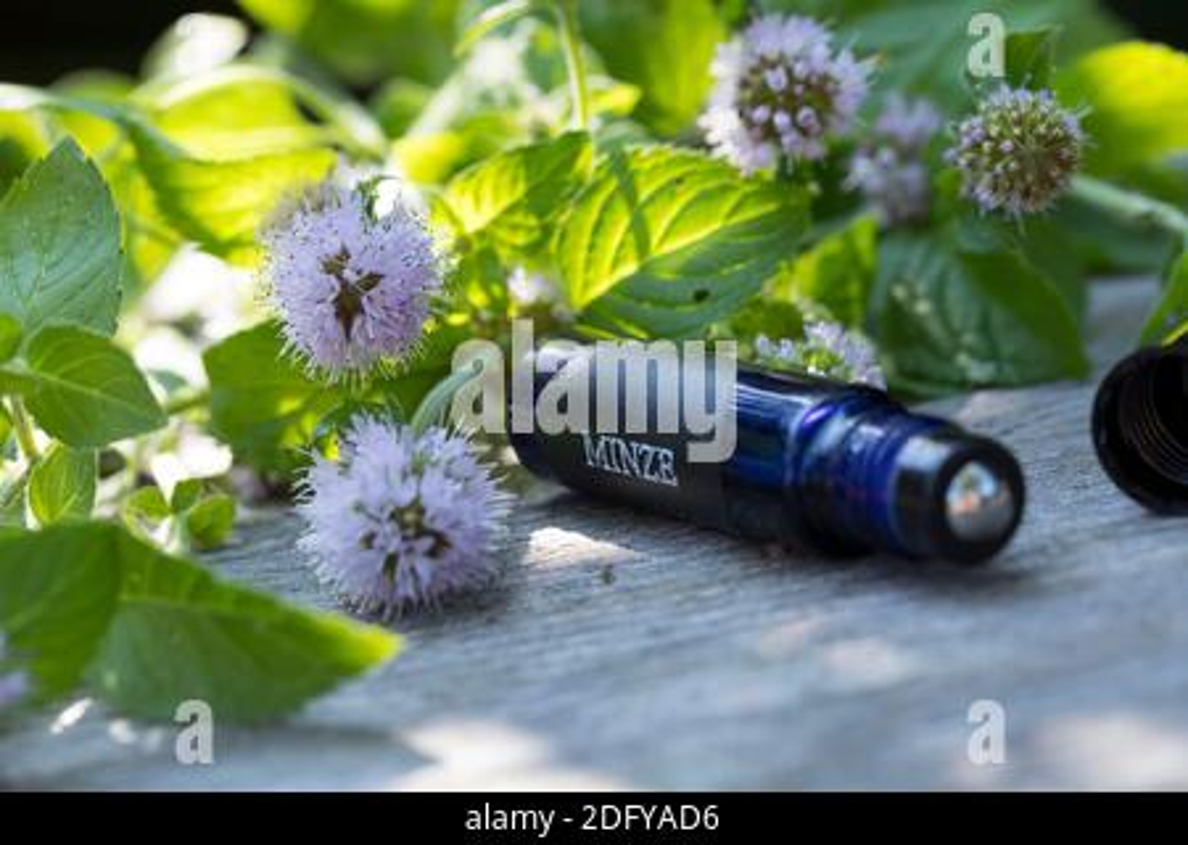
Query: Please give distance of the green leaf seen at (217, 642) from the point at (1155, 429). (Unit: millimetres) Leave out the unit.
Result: 126
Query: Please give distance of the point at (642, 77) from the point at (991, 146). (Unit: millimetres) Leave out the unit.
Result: 82
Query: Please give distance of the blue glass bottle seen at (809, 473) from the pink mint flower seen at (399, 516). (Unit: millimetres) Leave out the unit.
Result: 51
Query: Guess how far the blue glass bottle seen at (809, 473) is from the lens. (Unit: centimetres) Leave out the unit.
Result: 34.7
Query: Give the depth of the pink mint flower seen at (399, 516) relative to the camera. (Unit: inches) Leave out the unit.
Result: 13.8
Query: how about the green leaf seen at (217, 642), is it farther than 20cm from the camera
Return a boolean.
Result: True
